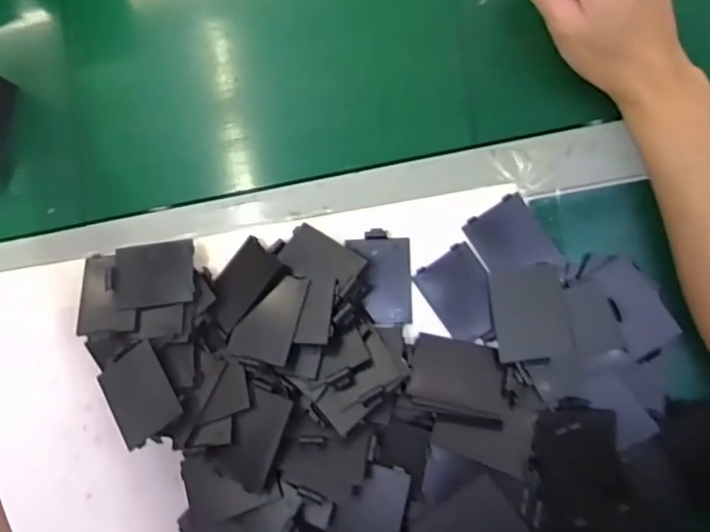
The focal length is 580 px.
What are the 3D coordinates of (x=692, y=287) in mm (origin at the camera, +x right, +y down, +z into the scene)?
(210, 13, 366)

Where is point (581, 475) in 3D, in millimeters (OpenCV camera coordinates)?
(144, 133, 373)

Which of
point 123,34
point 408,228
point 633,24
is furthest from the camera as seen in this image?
point 123,34

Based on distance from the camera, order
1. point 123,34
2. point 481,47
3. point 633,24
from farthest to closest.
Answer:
point 123,34, point 481,47, point 633,24

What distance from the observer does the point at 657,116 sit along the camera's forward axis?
0.36 metres

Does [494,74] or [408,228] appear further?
[494,74]

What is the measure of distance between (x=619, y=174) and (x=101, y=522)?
0.44 m

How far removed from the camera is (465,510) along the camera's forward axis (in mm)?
371

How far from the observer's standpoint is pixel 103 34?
2.161 ft

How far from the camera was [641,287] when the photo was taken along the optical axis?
0.37 metres

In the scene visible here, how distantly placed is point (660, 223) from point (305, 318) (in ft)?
0.79

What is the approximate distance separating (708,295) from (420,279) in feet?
0.58

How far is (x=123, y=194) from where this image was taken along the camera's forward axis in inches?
18.23

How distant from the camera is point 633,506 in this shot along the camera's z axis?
1.208ft

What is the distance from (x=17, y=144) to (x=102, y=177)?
8.0cm

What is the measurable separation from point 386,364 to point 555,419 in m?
0.11

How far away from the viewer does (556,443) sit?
0.38 m

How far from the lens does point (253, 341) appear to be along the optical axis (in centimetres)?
39.2

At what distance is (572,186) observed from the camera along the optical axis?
0.40 meters

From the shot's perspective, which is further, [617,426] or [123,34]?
[123,34]

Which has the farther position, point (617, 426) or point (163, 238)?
point (163, 238)

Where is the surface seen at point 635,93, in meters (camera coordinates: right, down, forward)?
(0.174, -0.107, 0.363)

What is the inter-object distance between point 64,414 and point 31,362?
4.6 cm
